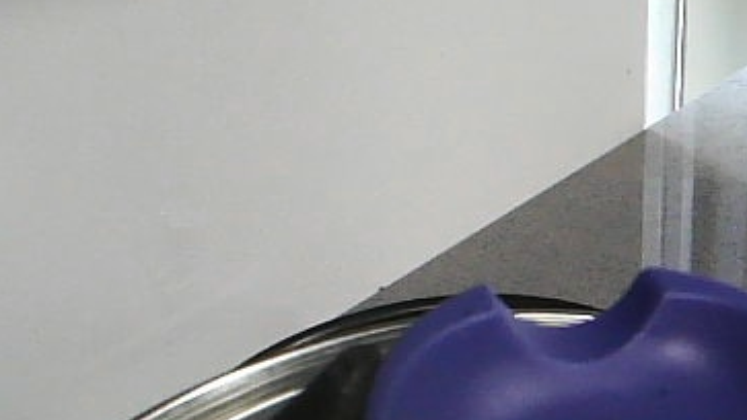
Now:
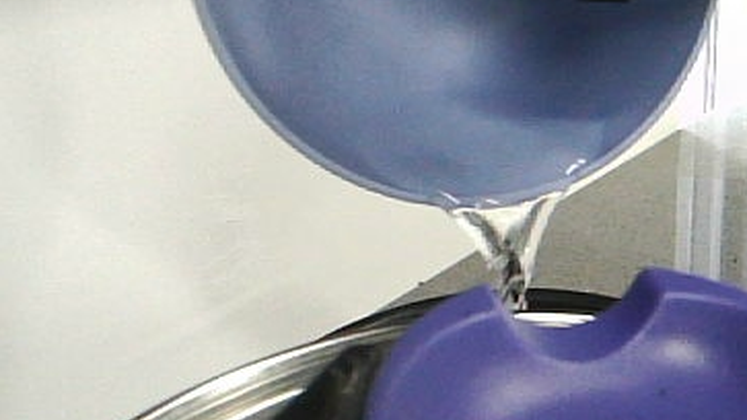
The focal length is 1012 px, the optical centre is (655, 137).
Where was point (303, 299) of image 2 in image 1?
[260, 306]
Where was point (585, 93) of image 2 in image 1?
moved
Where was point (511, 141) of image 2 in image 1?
moved
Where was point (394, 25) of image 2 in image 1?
moved
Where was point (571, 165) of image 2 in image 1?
moved
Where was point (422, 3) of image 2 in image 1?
moved
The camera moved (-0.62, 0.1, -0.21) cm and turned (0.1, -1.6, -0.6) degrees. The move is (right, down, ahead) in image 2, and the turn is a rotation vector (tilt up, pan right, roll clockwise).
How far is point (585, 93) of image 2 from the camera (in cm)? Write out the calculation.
Match in image 1: it moved, so can't triangulate
Depth by eye ≈ 31.5 cm
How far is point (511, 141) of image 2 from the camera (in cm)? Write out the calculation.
Match in image 1: it moved, so can't triangulate
Depth by eye ≈ 30.8 cm
